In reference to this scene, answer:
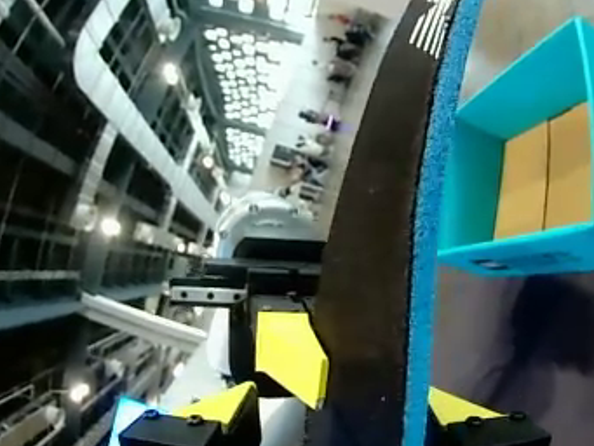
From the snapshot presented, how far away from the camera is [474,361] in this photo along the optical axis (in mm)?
572

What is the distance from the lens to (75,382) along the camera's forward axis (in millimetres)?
6122

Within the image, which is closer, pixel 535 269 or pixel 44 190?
pixel 535 269

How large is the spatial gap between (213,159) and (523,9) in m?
7.697

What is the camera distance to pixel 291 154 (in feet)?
25.675

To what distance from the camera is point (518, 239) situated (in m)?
0.368

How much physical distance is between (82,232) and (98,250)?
58.5 centimetres

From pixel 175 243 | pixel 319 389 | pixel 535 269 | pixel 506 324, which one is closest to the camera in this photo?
pixel 319 389

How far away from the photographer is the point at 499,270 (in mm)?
531

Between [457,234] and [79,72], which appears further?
[79,72]

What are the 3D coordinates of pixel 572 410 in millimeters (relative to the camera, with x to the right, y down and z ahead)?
(340, 230, 318)

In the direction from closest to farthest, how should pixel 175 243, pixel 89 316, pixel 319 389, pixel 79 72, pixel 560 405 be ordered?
pixel 319 389, pixel 560 405, pixel 79 72, pixel 89 316, pixel 175 243

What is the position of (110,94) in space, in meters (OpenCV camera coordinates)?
(-3.532, -2.435, 5.985)

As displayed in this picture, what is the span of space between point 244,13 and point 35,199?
576.2 centimetres

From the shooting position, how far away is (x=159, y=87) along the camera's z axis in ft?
24.467

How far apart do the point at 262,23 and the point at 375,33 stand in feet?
8.282

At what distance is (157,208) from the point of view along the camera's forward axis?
8488mm

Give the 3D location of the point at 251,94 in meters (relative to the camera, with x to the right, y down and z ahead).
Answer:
(-1.091, -2.977, 8.158)

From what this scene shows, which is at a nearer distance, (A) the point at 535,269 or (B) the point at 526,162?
(A) the point at 535,269

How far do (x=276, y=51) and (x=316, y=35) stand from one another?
1.027 m

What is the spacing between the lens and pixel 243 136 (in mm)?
8523

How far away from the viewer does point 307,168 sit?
7.811 m

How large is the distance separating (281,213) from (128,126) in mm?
7502
